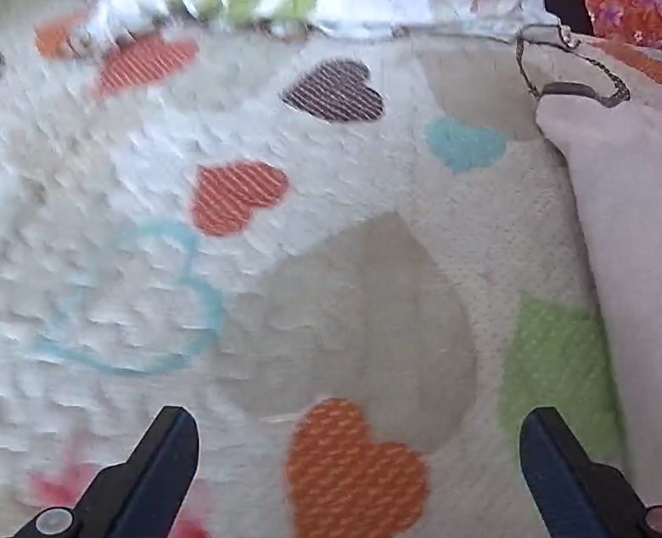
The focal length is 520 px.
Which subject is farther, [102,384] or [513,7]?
[513,7]

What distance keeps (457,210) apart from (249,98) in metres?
0.165

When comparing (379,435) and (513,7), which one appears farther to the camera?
(513,7)

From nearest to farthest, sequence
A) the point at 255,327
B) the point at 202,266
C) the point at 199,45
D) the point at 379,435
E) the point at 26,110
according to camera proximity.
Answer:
the point at 379,435, the point at 255,327, the point at 202,266, the point at 26,110, the point at 199,45

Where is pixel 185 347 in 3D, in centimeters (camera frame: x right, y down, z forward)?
(-6.2, 3.3, 21.5)

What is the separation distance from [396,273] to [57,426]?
0.541 feet

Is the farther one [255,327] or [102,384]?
[255,327]

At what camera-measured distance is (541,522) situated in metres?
0.160

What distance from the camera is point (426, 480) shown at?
17.4 cm

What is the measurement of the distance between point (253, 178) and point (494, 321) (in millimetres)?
155

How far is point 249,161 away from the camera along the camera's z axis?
11.89 inches

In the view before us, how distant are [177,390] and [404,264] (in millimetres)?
118

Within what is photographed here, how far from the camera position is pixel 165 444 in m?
0.098

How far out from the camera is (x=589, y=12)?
0.466m

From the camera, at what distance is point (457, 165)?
29.6cm

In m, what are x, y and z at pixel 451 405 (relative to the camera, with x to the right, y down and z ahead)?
(0.047, 0.053, 0.195)

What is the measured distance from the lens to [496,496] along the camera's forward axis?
0.551ft

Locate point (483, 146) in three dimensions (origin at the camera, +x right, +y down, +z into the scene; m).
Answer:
(0.094, -0.076, 0.308)

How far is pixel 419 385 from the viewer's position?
202 mm

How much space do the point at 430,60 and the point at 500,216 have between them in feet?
0.564

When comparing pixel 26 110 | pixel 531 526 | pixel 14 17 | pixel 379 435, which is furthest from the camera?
pixel 14 17

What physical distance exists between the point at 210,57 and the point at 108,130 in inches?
4.16

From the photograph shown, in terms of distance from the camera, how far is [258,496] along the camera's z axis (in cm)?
17.0
